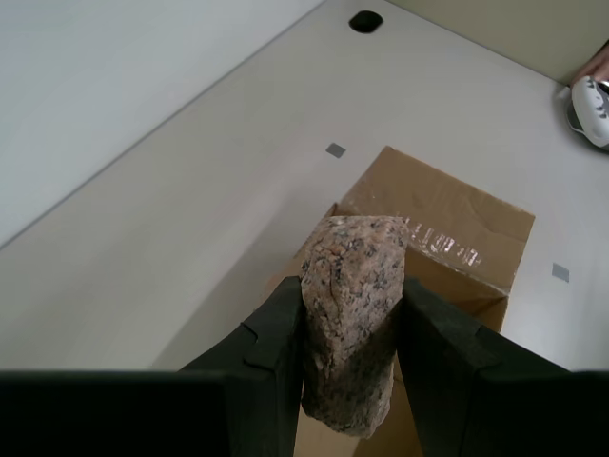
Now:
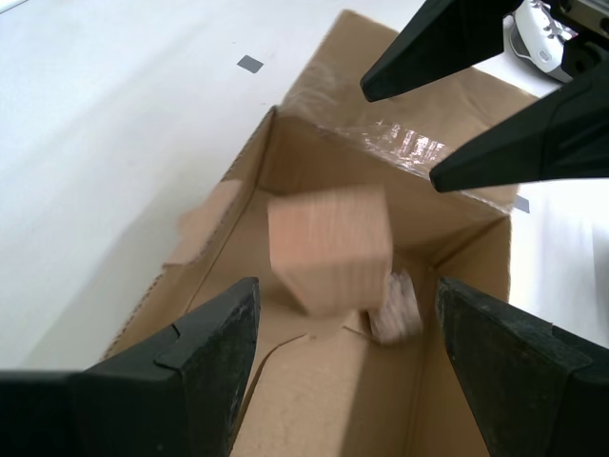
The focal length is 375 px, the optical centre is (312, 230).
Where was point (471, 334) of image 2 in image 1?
on the gripper
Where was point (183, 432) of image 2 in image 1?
on the gripper
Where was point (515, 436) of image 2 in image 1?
on the gripper
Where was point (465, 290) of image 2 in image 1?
on the gripper
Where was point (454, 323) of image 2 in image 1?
on the gripper
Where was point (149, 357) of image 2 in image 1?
on the gripper
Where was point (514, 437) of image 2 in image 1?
on the gripper
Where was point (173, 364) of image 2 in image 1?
on the gripper
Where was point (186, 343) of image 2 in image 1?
on the gripper
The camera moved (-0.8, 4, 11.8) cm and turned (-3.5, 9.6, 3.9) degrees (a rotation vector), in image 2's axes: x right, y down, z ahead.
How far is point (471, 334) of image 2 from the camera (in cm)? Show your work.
Same point in image 1: it moves with the camera, so can't triangulate
Estimated depth: about 8.5 cm
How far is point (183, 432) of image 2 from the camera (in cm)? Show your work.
Same point in image 1: it moves with the camera, so can't triangulate
Estimated depth: about 5.9 cm
